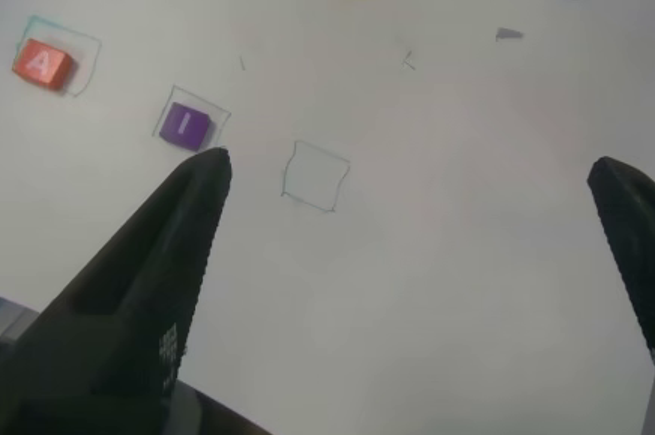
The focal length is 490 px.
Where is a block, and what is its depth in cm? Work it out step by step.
Position in the image: (42, 63)
Endpoints: (35, 82), (51, 47)
Apparent size = sqrt((51 - 35)**2 + (82 - 47)**2) = 38 px
Real size ~ 3.0 cm
Depth = focal length * real size / apparent size = 490 * 3.0 / 38 = 38.7 cm
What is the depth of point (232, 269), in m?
0.39
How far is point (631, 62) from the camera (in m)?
0.49
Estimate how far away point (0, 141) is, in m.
0.37
